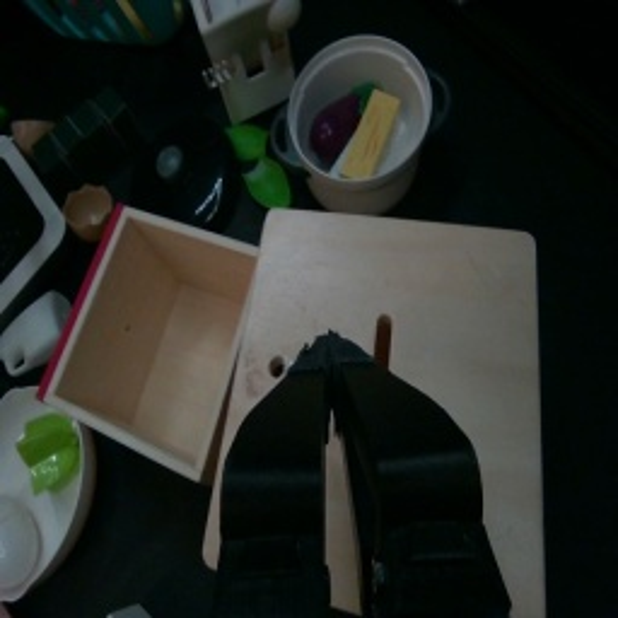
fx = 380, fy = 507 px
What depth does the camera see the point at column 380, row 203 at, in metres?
Roughly 0.330 metres from the viewpoint.
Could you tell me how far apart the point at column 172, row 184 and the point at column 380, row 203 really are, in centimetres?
21.4 centimetres or so.
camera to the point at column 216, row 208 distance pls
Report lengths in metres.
Roughly 0.385 metres from the viewpoint.
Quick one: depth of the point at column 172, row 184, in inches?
I'd estimate 15.4 inches.
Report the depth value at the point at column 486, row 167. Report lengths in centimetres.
Maybe 36.3 centimetres.
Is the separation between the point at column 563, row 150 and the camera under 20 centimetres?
no
